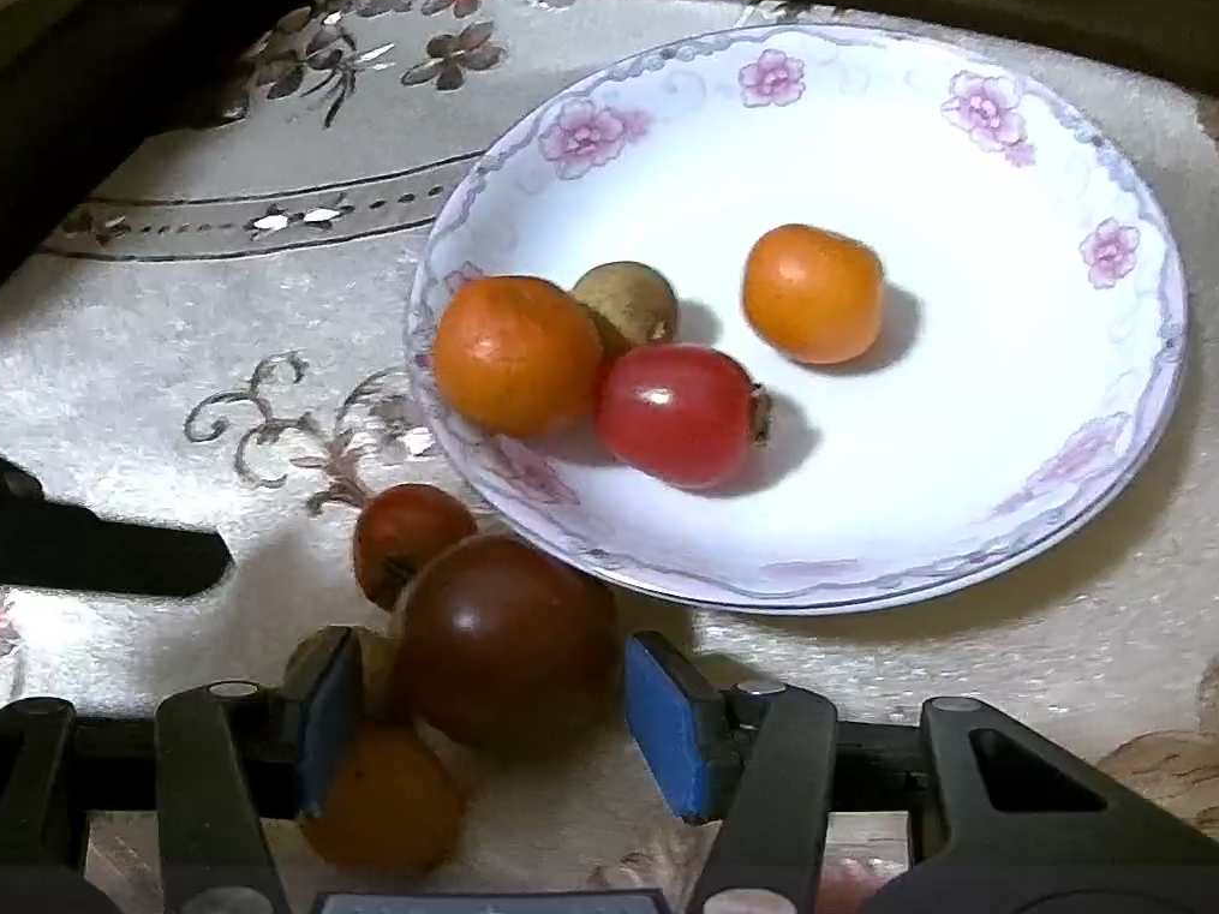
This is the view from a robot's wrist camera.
> Would the part of the flowered white plate @ (1014, 393) survive a crop that discards the left half of the image?
yes
> Pushed sideways the short way to the frame's border, which border does the flowered white plate @ (1014, 393) hit, right or left?
right
> Should I tell someone to clear more table space for the dark red tomato @ (680, 408) than for the flowered white plate @ (1014, 393)?
no
> Suppose the length of the dark red tomato @ (680, 408) minus the length of the flowered white plate @ (1014, 393) came out above zero. Must something have gone wrong?
yes
